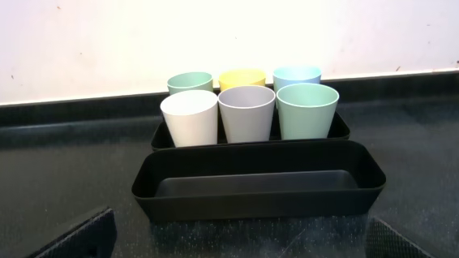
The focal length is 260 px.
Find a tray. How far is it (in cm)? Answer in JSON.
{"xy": [255, 206], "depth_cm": 27.4}
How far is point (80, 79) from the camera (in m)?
0.492
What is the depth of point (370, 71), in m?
0.467
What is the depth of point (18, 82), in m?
0.495
